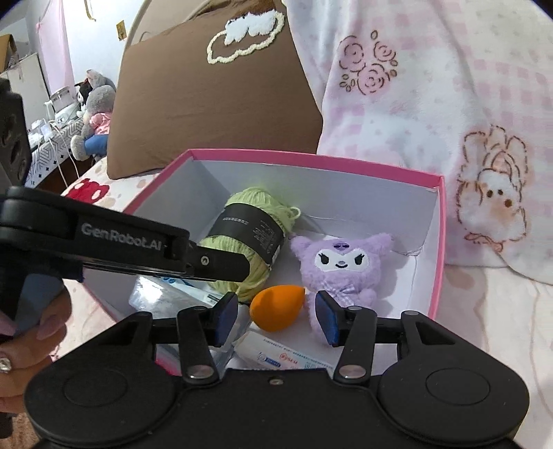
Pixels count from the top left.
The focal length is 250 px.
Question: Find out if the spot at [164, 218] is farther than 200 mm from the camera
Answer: yep

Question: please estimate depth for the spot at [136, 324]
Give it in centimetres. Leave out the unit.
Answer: 7.8

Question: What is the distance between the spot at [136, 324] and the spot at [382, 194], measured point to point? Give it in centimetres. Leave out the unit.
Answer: 21.1

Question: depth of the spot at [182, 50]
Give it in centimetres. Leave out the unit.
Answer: 37.9

